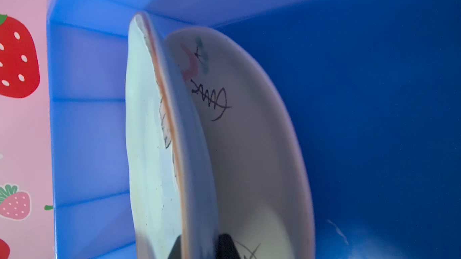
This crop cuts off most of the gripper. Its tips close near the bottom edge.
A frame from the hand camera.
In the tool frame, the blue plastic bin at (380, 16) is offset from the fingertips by 0.067 m right, 0.082 m up and 0.029 m forward.
